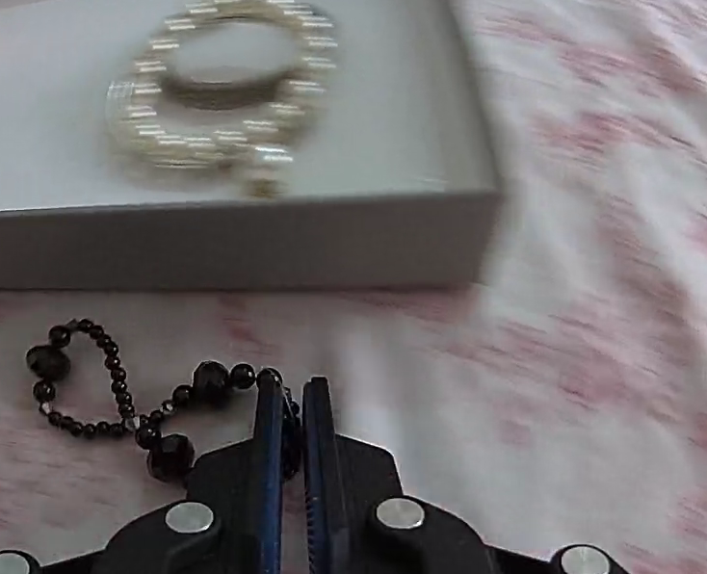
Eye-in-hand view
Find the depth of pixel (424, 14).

209 mm

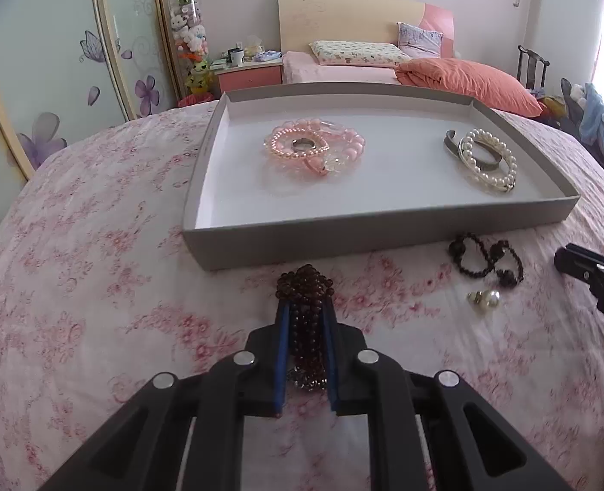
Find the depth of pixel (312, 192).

183 mm

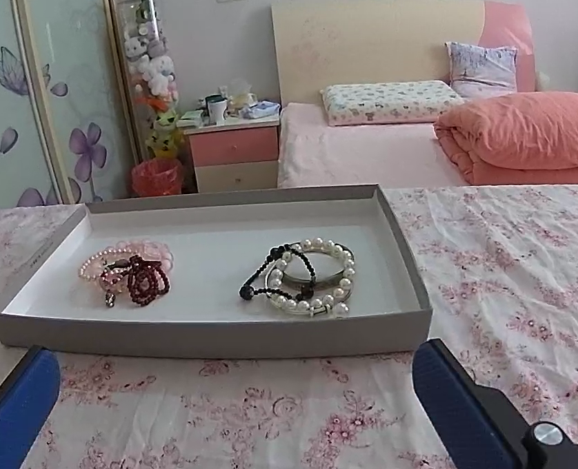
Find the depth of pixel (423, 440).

207 mm

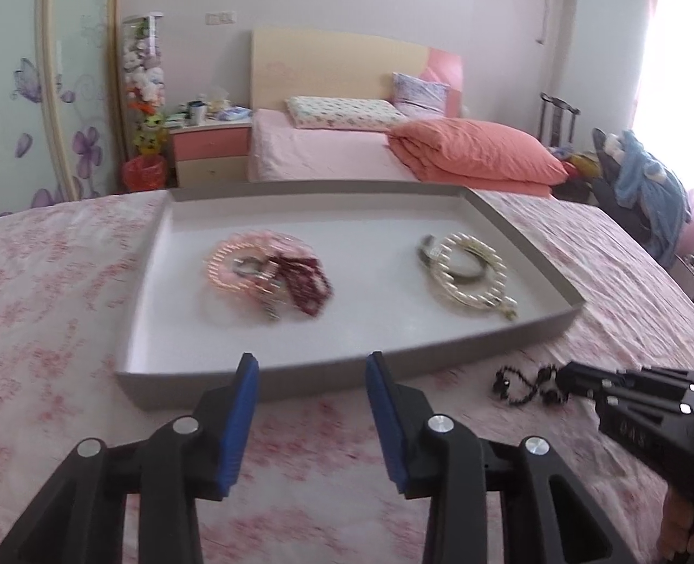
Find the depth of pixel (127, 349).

145 mm

